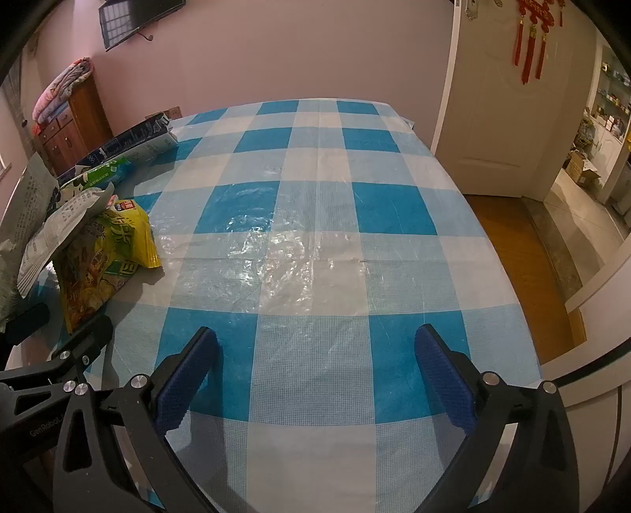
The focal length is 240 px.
- Who is nearer to the camera, the spot at pixel column 429, row 321 or the spot at pixel column 143, row 382?
= spot at pixel column 143, row 382
- What's the distance to the spot at pixel column 162, row 105 from the camera position in cm? Leave out the unit.
= 114.0
- depth from camera for the spot at pixel column 208, row 370
[cm] Leave out the unit.
= 10.4
